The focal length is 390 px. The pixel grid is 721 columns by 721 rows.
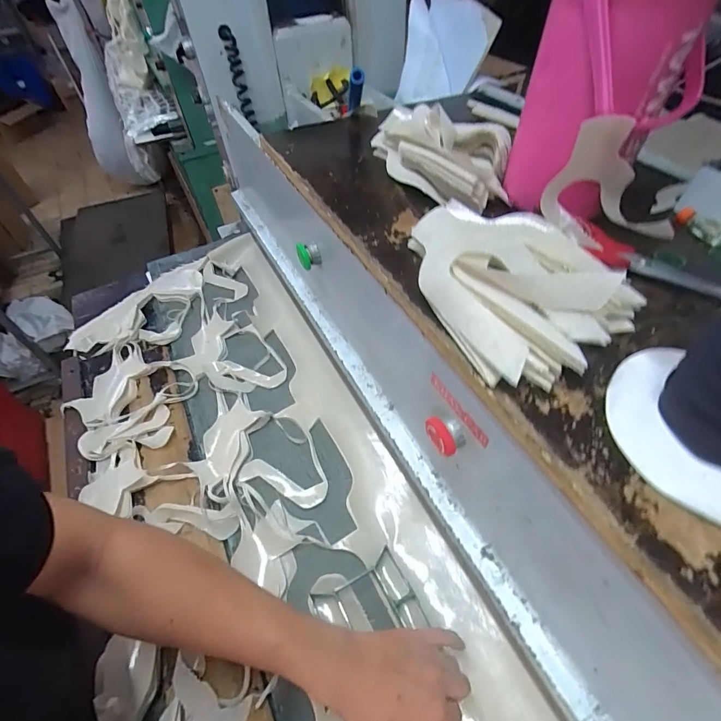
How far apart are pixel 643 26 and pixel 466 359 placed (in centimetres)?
28.5

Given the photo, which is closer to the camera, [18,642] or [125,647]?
[18,642]

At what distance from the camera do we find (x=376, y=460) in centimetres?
58.2

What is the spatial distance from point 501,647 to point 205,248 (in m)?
1.00

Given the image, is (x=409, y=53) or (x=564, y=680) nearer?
(x=564, y=680)

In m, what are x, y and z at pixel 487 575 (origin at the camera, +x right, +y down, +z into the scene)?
(0.130, 0.220, 0.399)

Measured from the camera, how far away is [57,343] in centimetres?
210.2

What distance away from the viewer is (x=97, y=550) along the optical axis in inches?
12.35

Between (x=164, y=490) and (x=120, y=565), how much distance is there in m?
0.29

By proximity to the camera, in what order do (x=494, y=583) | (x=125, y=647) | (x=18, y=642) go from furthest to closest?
(x=125, y=647)
(x=494, y=583)
(x=18, y=642)

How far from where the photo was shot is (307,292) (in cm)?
68.4

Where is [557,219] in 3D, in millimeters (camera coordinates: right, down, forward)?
(190, -136, 376)

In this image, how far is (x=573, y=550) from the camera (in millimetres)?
476

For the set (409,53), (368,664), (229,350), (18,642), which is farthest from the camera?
(409,53)

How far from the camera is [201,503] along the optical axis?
0.56 metres

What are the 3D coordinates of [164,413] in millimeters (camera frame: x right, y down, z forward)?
(-337, 91, 671)

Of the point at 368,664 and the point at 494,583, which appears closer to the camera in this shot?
the point at 368,664

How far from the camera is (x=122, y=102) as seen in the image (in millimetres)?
2115

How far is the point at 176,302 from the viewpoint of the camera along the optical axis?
2.802ft

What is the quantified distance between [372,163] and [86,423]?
593 millimetres

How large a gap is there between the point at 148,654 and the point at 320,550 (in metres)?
0.21

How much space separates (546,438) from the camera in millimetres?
255

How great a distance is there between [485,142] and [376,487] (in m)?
0.47
